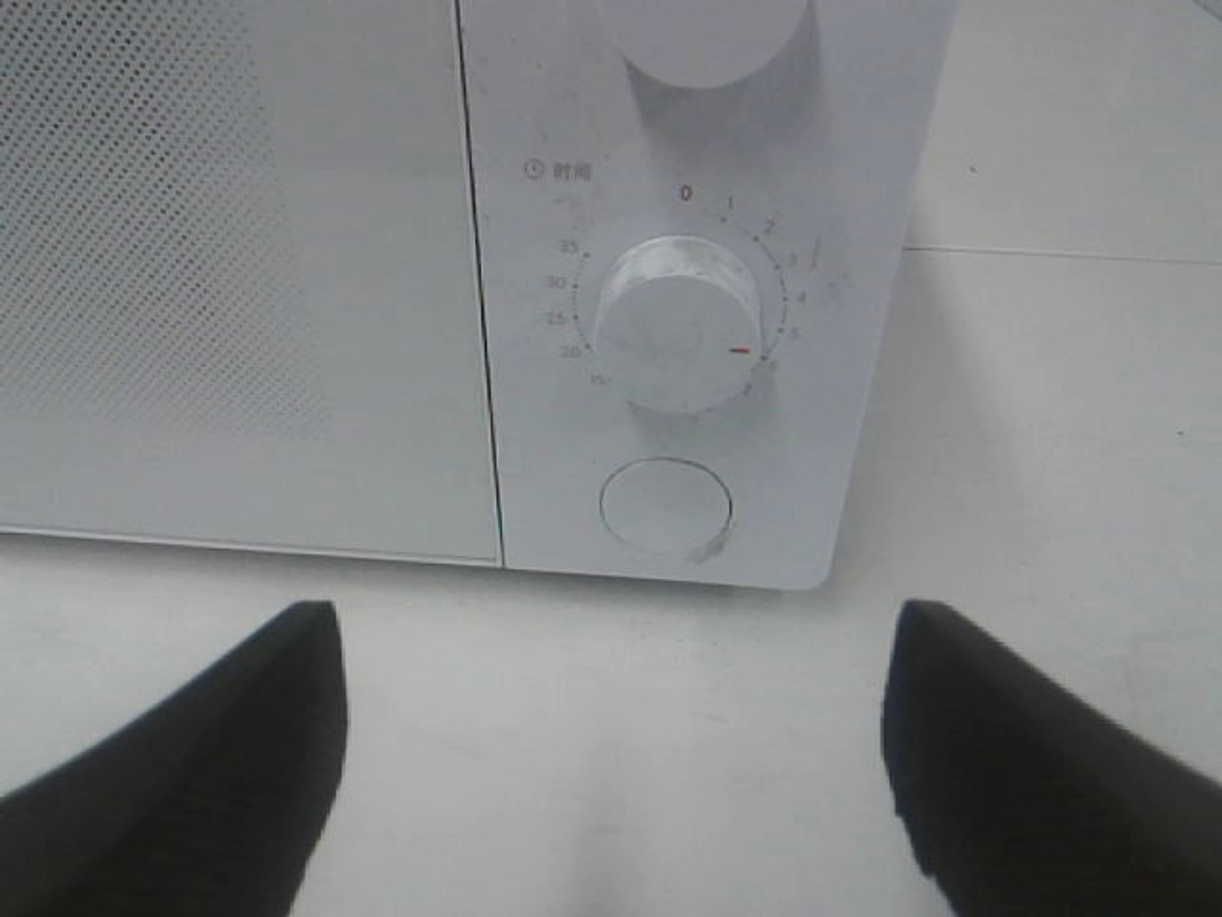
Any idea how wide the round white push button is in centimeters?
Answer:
3.5
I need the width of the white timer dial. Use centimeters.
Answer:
3.6
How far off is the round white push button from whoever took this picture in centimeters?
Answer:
25.9
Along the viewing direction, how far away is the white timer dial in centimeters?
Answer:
20.4
